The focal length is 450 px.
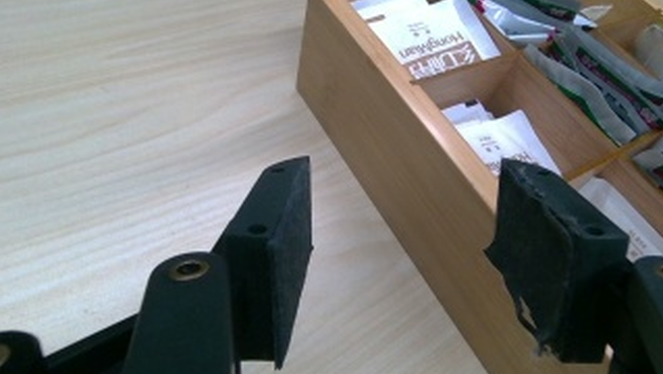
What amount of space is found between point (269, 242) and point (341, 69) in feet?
0.548

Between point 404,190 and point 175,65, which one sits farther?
point 175,65

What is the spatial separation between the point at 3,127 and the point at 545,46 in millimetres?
283

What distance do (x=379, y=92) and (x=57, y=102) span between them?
0.178m

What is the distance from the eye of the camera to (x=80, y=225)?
216 mm

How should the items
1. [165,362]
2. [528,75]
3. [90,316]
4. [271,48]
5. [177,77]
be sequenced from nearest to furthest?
[165,362], [90,316], [528,75], [177,77], [271,48]

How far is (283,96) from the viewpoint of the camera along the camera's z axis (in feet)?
0.924

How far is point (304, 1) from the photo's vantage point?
1.115 ft

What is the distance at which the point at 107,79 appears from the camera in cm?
26.8

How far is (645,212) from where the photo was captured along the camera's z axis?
7.43 inches

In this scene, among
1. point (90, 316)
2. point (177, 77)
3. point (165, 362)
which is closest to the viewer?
point (165, 362)

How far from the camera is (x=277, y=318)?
7.9cm

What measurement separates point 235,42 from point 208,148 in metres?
0.091

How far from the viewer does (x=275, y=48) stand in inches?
12.01

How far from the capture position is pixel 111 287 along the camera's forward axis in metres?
0.203

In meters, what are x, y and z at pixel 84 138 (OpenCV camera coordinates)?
(-0.129, -0.026, 0.243)

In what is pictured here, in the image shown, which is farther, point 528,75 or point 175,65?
point 175,65

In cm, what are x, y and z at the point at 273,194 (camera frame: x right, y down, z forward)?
(-1.1, 0.1, 9.0)

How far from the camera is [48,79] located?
0.262 metres

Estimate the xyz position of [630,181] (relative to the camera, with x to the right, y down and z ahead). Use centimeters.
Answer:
(13.4, -0.2, 19.1)

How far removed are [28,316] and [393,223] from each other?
0.163m

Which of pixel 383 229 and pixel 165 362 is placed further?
pixel 383 229

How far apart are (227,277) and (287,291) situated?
0.016 meters
